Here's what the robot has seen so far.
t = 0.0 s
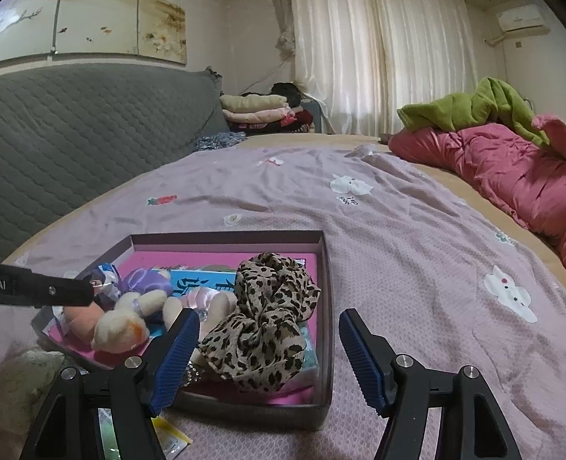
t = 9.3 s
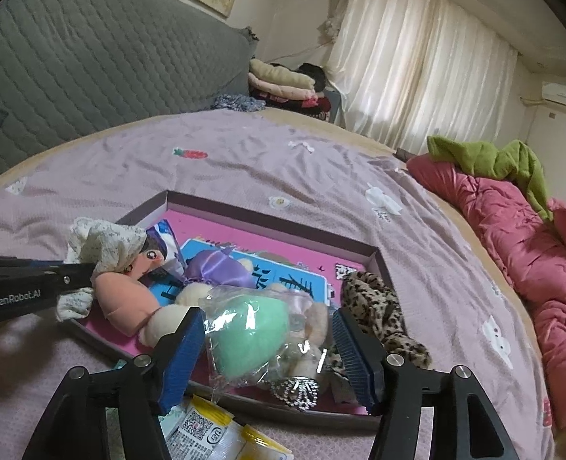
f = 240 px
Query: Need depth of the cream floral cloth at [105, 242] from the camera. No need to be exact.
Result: around 13 centimeters
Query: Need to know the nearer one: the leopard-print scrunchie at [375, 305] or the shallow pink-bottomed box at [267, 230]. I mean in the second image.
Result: the leopard-print scrunchie
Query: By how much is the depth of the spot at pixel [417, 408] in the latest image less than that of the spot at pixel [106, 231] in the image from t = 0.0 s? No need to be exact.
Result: 36 centimeters
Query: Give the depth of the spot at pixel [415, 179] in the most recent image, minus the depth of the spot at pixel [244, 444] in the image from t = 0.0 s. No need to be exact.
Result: 82 centimeters
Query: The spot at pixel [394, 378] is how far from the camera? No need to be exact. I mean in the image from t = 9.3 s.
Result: around 6 centimeters
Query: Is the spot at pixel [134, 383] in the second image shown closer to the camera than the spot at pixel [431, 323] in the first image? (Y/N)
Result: Y
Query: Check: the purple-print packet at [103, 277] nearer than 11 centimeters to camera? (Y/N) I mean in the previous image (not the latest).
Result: N
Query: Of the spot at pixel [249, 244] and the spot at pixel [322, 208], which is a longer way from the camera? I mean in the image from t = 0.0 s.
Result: the spot at pixel [322, 208]
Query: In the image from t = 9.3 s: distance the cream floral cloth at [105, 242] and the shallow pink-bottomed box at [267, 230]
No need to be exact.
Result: around 21 centimeters
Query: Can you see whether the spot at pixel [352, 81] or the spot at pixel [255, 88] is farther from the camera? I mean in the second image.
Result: the spot at pixel [352, 81]
